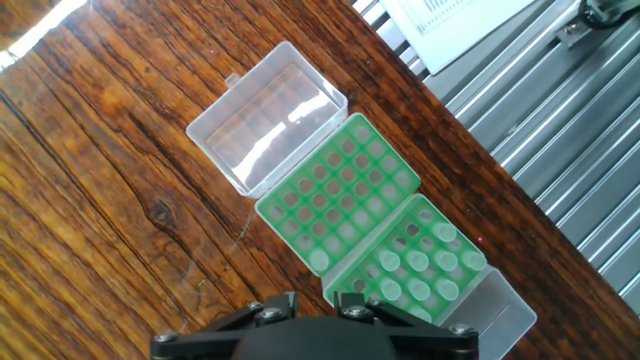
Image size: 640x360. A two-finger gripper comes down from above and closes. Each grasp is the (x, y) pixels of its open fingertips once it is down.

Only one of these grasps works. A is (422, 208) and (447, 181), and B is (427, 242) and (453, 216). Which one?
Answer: B

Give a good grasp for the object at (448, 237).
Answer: [[427, 243], [453, 216]]

